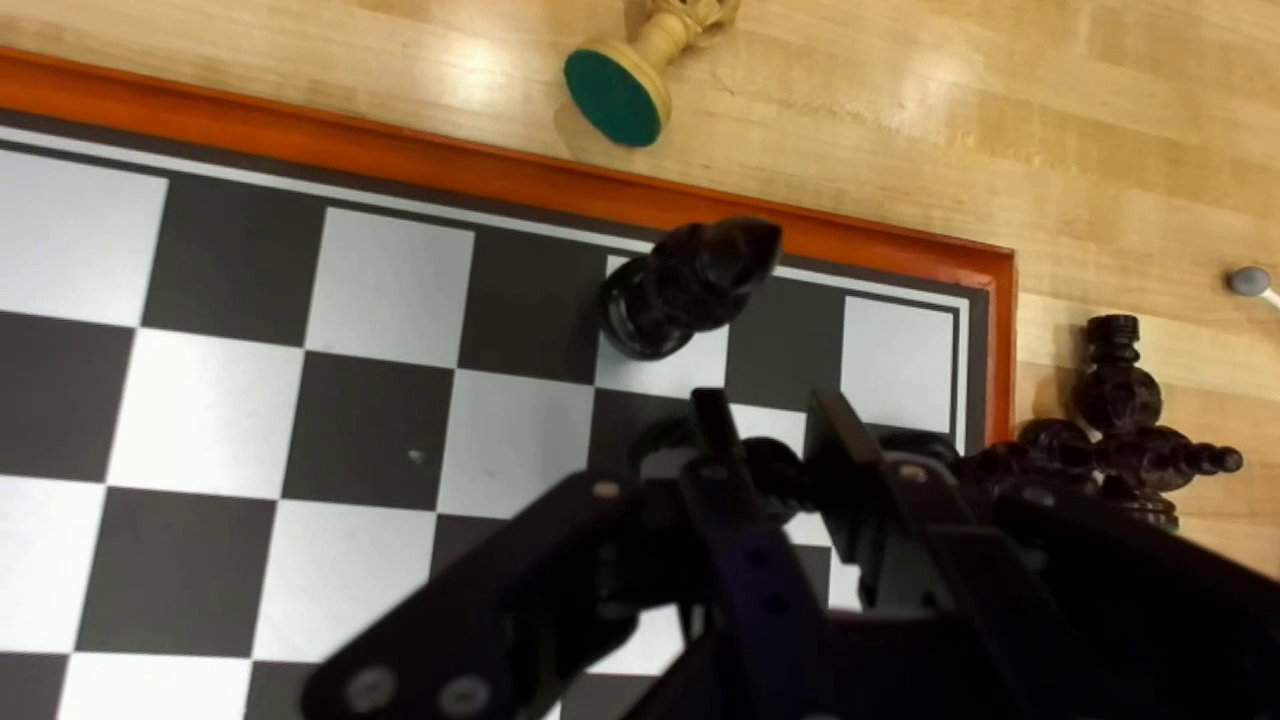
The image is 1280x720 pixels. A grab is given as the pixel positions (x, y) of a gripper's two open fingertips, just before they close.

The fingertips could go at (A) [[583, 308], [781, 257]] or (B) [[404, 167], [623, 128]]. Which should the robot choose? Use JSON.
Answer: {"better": "A", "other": "misses"}

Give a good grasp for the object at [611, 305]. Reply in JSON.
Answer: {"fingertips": [[626, 376], [742, 195]]}

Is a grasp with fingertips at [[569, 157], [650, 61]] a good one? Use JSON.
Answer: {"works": true}

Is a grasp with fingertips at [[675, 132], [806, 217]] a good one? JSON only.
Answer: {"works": false, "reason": "finger_hits_object"}

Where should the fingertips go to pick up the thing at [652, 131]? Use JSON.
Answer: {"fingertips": [[572, 173], [641, 47]]}

